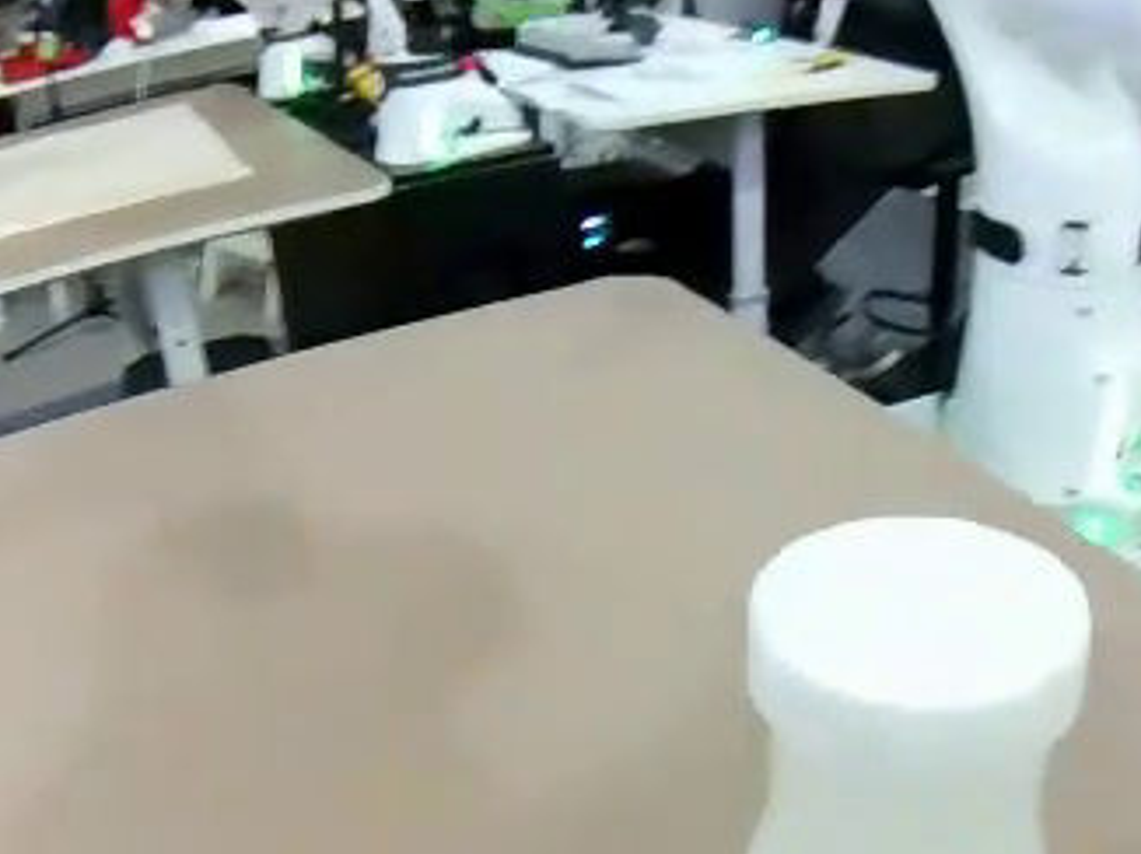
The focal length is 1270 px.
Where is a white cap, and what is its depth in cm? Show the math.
Pixel: (929, 635)
Opposite edges: (750, 640), (1090, 640)
Span in pixels = 1090 − 750 = 340 px
Actual span ≈ 5.0 cm
Depth = focal length × actual span ÷ span in pixels = 1270 × 5.0 ÷ 340 = 18.7 cm
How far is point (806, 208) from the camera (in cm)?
223.0
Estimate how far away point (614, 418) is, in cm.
64.4
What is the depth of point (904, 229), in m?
2.93
